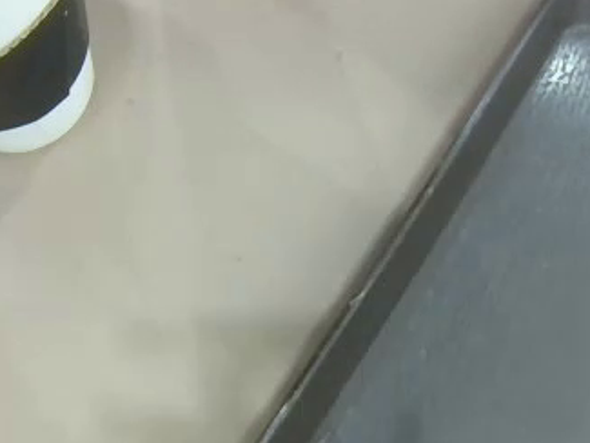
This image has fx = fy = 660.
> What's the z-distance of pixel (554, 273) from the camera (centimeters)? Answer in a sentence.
The picture puts pixel (554, 273) at a depth of 26.4cm.
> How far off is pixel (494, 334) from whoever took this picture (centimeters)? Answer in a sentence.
By my estimate, pixel (494, 334) is 25.5cm from the camera.
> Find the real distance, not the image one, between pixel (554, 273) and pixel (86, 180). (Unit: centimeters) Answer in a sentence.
The distance separating pixel (554, 273) and pixel (86, 180) is roughly 19.7cm.
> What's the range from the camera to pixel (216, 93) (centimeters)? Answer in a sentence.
The depth at pixel (216, 93) is 26.7cm.
